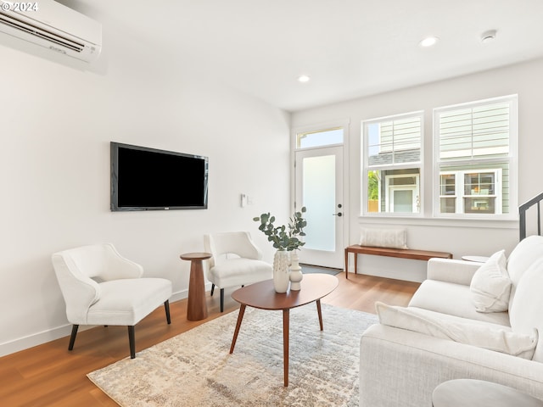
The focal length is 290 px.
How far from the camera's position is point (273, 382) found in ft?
5.99

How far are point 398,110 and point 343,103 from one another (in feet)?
2.88

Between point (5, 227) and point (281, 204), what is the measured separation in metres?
3.58

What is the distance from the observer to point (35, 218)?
2334 mm

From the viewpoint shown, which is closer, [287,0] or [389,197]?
[287,0]

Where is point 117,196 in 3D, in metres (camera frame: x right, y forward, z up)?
(-1.48, 2.83, 0.07)

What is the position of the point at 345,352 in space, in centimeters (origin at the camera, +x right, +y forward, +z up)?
(55, 219, -111)

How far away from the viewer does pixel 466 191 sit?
3.88 meters

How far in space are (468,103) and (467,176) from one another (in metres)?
0.94

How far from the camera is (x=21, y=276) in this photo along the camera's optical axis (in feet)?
7.45

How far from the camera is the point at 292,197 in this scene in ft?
17.3

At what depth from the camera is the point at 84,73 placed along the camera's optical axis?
2.61 m

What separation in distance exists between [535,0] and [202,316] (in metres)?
3.91

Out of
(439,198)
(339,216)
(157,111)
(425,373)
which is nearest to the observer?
(425,373)

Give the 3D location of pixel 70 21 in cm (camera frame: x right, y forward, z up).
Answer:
(-148, 217, 134)

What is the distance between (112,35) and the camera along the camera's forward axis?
109 inches

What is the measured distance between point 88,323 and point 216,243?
161cm

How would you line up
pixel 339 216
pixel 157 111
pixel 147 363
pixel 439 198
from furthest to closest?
pixel 339 216, pixel 439 198, pixel 157 111, pixel 147 363

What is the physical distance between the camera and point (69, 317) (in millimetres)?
2164

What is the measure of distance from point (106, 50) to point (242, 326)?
2833 millimetres

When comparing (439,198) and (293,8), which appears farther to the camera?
(439,198)

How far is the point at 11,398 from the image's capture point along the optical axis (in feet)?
5.63
